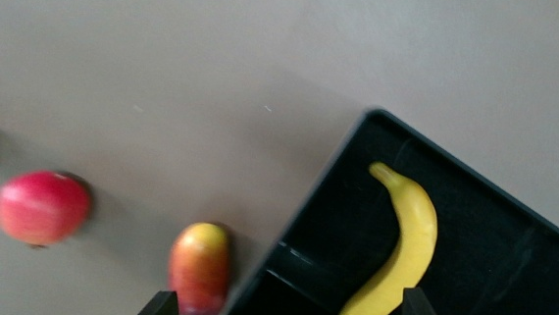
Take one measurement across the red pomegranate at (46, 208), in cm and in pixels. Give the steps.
True span ≈ 8.0 cm
Edges: (46, 171), (46, 245)
Span in the image = 245 - 171 = 74 px
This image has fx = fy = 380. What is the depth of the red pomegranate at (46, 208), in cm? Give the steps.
Depth = focal length · true span / span in the image = 380 · 8.0 / 74 = 41.1 cm
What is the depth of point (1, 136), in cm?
44.5
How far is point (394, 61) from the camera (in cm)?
38.3
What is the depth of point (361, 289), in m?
0.422
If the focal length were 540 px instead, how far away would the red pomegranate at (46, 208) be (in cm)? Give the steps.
Depth = focal length · true span / span in the image = 540 · 8.0 / 74 = 58.4 cm
